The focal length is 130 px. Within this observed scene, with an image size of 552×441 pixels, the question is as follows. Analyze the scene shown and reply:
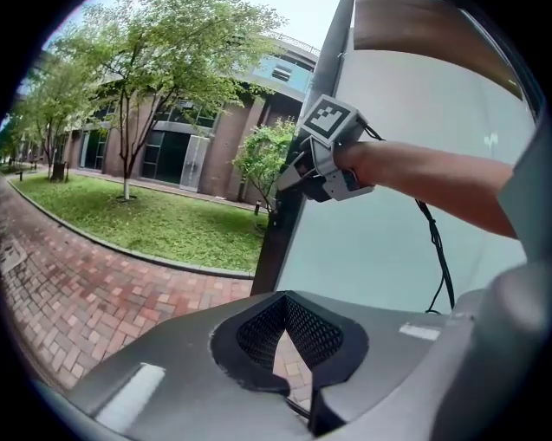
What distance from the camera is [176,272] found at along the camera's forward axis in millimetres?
1199

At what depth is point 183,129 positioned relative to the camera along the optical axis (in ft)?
15.254

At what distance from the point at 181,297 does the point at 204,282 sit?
0.997 ft

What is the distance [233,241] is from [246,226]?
3.043ft

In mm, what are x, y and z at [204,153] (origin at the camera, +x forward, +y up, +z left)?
(5259, 3100, 3305)

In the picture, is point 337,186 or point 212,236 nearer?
point 337,186

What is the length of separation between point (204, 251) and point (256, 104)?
20.378 feet

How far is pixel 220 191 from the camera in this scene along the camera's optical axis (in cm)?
590.3

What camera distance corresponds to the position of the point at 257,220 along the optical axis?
3908mm

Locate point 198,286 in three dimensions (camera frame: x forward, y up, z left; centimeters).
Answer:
(115.1, -67.8, 79.5)

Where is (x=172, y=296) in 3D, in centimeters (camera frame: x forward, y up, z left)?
(90.9, -69.6, 95.2)

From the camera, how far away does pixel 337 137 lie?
0.138 m

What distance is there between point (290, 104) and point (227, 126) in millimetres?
3085

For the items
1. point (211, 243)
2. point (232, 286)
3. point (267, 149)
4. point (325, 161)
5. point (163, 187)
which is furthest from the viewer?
point (163, 187)

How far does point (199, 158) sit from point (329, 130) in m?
6.908

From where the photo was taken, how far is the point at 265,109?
480.5cm

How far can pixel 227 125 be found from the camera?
4998mm

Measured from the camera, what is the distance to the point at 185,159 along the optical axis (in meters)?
5.179

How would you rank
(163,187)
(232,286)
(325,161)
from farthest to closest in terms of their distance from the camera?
(163,187) → (232,286) → (325,161)

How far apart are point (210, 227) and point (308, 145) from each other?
2737 mm

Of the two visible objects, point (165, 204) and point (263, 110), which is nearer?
point (165, 204)

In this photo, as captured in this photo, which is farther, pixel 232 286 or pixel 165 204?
pixel 165 204

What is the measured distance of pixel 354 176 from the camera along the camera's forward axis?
16.4 cm
